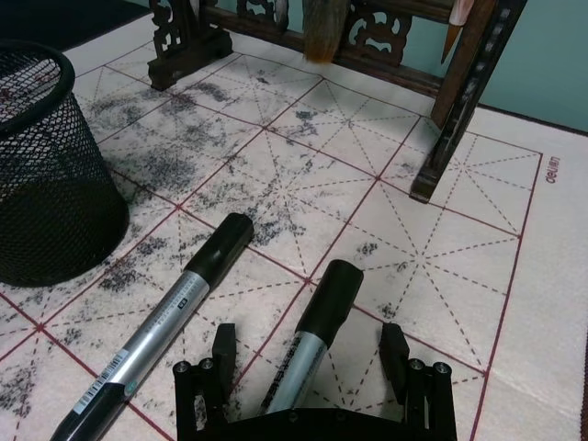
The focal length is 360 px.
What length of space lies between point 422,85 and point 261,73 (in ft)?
0.56

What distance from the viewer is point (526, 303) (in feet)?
0.65

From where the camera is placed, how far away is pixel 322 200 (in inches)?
9.72

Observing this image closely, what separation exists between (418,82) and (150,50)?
11.24 inches

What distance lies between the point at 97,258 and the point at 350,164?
0.18m

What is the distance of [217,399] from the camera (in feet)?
0.40

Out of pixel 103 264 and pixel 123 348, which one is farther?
pixel 103 264

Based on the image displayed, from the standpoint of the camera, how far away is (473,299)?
20.1 cm

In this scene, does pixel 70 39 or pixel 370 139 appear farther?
pixel 70 39

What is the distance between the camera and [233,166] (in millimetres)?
267

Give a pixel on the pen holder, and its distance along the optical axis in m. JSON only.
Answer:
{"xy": [50, 183], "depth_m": 0.166}

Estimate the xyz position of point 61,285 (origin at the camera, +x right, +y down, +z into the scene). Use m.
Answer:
(-0.129, 0.036, 0.200)

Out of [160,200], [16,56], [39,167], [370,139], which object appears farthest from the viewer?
[370,139]

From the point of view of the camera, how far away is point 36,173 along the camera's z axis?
0.16 m

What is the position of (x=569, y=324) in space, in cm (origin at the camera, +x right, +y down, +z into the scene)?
(14.8, 5.6, 19.1)

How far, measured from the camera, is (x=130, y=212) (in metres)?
0.24

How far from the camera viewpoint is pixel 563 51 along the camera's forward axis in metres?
0.29
